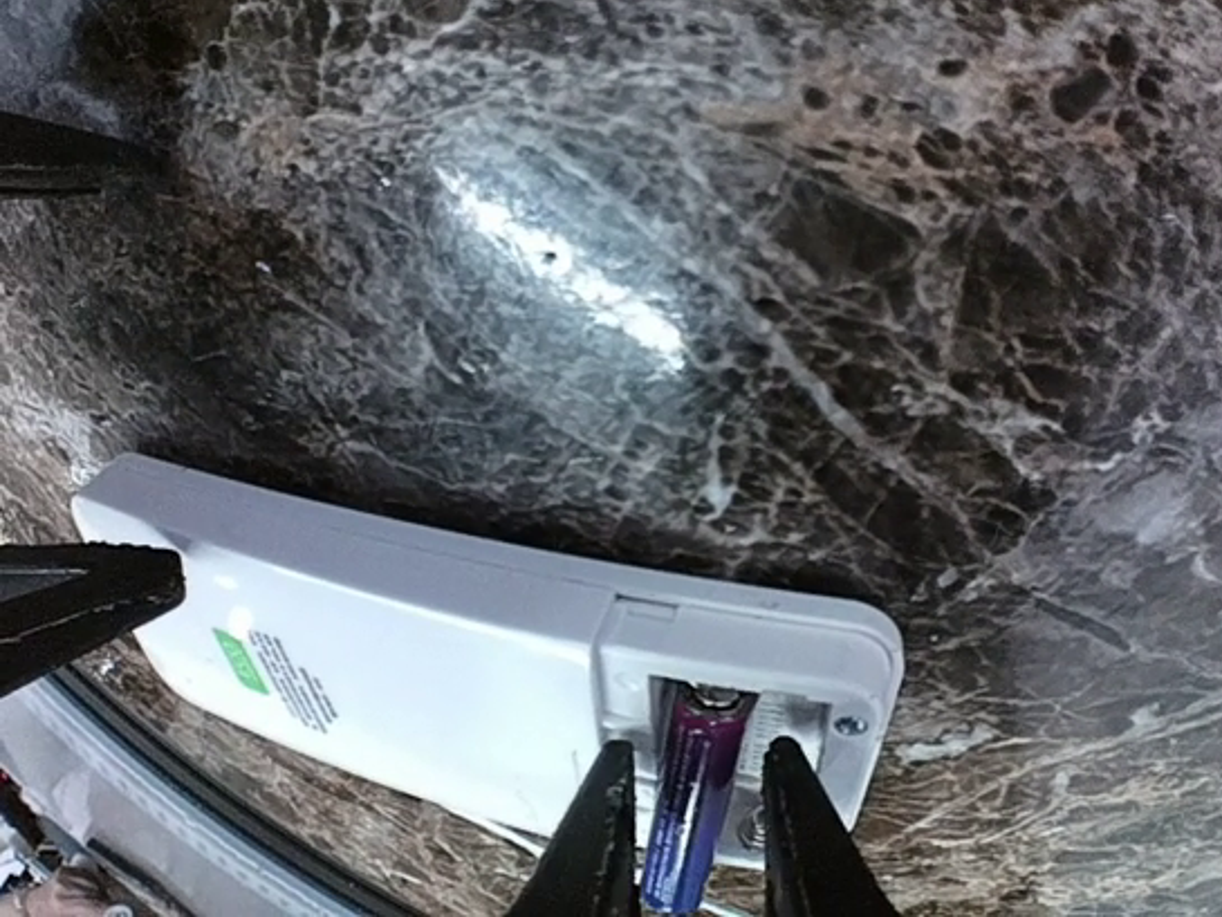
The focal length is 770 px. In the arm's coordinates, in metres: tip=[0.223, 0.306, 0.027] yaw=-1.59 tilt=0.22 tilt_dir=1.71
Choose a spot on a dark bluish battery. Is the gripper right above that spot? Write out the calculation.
Dark bluish battery: pixel (705, 725)
Spot straight below the gripper: (699, 770)
Gap right in the image ≈ 0.001 m
Gap up in the image ≈ 0.012 m
Image right, in the arm's axes = (cos(yaw), sin(yaw)) = (cos(-1.59), sin(-1.59)) = (-0.019, -1.000)
Image up, in the arm's axes = (-sin(yaw), cos(yaw)) = (1.000, -0.019)
Move = gap right × image right + gap up × image up = 0.001 × (-0.019, -1.000) + 0.012 × (1.000, -0.019) = (0.012, -0.001) m
Target = tip + move = (0.223, 0.306) + (0.012, -0.001) = (0.235, 0.305) m
Distance to move = √(0.012² + (-0.001)²) = 0.012 m
Lined up (within 0.02 m)? 0.012 < 0.02, so yes
